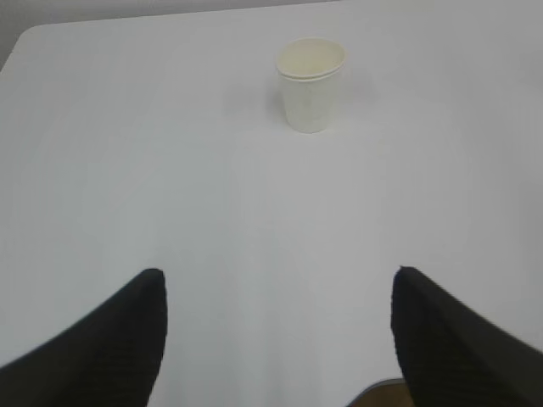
**How wide is the white paper cup at (310, 63), for grasping purposes (millimetres)?**
Approx. 63 millimetres

**What is the maximum extent of the white paper cup at (310, 63) (millimetres)?**
Approx. 101 millimetres

